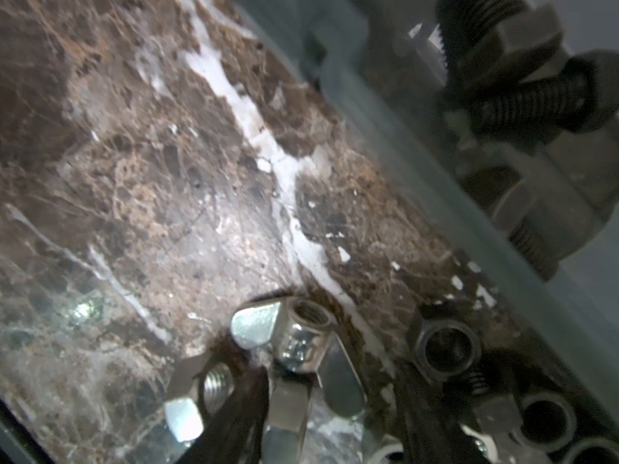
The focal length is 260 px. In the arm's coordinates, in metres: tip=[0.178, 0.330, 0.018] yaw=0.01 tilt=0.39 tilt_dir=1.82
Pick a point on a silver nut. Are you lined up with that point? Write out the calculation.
Silver nut: at (284, 430)
Spot straight below the gripper: (329, 378)
Gap right in the image ~ -0.013 m
Gap up in the image ~ -0.007 m
Image right, in the arm's axes = (cos(yaw), sin(yaw)) = (cos(0.01), sin(0.01)) = (1.000, 0.010)
Image up, in the arm's axes = (-sin(yaw), cos(yaw)) = (-0.010, 1.000)
Move = gap right * image right + gap up * image up = -0.013 * (1.000, 0.010) + (-0.007) * (-0.010, 1.000) = (-0.013, -0.007) m
New position = tip + move = (0.178, 0.330) + (-0.013, -0.007) = (0.165, 0.323) m
Length of the move = sqrt((-0.013)**2 + (-0.007)**2) = 0.015 m
Lined up (within 0.02 m)? 0.015 < 0.02, so yes
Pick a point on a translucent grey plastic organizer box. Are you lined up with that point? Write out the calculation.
Translucent grey plastic organizer box: at (617, 313)
Spot straight below the gripper: (329, 378)
Gap right in the image ~ 0.097 m
Gap up in the image ~ 0.023 m
Image right, in the arm's axes = (cos(yaw), sin(yaw)) = (cos(0.01), sin(0.01)) = (1.000, 0.010)
Image up, in the arm's axes = (-sin(yaw), cos(yaw)) = (-0.010, 1.000)
Move = gap right * image right + gap up * image up = 0.097 * (1.000, 0.010) + 0.023 * (-0.010, 1.000) = (0.097, 0.024) m
New position = tip + move = (0.178, 0.330) + (0.097, 0.024) = (0.275, 0.354) m
Length of the move = sqrt(0.097**2 + 0.024**2) = 0.100 m
Lined up (within 0.02 m)? 0.100 >= 0.02, so no
